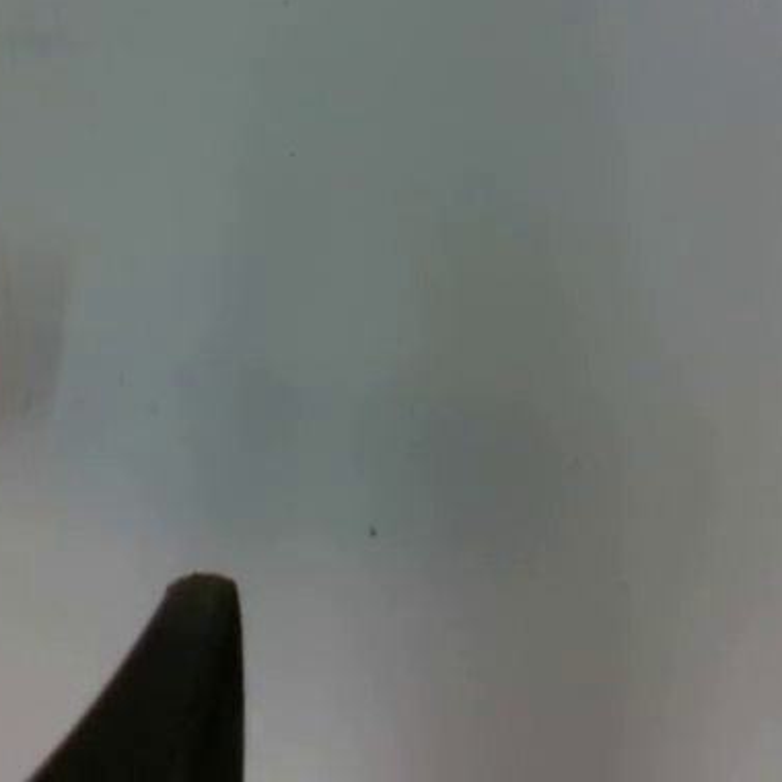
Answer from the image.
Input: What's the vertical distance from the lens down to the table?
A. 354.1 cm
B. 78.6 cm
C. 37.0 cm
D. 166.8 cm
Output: C
